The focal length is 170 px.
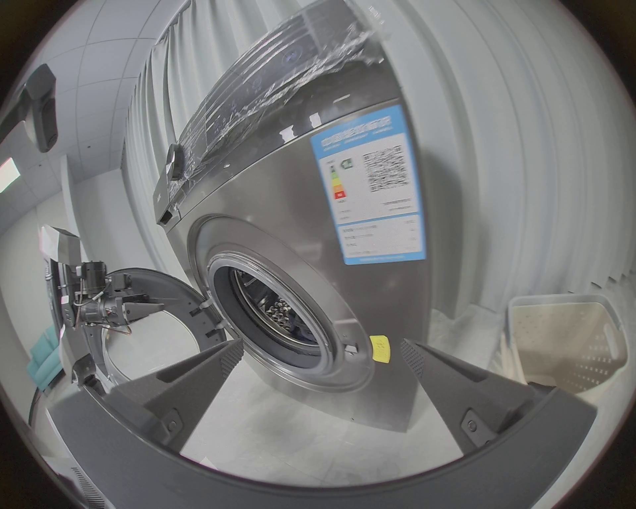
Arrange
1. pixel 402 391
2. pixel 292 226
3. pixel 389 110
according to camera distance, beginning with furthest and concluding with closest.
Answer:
pixel 402 391
pixel 292 226
pixel 389 110

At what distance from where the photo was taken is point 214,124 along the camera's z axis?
5.00 inches

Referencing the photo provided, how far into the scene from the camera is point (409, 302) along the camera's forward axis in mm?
136

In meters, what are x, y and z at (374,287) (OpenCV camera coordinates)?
(0.049, 0.029, 0.145)

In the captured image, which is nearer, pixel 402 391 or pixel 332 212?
pixel 332 212

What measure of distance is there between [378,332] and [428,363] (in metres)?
0.101

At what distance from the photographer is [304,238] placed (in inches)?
6.07

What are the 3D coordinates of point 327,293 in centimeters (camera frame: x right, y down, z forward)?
(0.9, 4.3, 18.1)

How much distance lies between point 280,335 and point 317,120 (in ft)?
1.659

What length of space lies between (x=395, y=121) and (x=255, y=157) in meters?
0.113

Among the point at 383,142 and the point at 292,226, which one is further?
the point at 292,226

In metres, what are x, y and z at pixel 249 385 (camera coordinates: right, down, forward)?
(-0.322, 0.616, 0.652)

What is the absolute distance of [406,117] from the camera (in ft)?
0.252

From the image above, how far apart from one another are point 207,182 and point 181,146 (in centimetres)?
8.1

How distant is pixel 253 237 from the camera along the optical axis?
195mm

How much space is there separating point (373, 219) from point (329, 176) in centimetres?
4.4

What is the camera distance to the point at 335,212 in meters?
0.127

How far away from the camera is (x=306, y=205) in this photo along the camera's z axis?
13.6 centimetres

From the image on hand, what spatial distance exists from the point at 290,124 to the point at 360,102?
0.170 feet

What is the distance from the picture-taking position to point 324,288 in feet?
0.586

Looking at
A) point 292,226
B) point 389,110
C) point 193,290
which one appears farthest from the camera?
point 193,290

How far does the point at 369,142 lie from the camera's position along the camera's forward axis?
0.093 metres

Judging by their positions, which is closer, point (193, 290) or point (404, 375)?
point (404, 375)
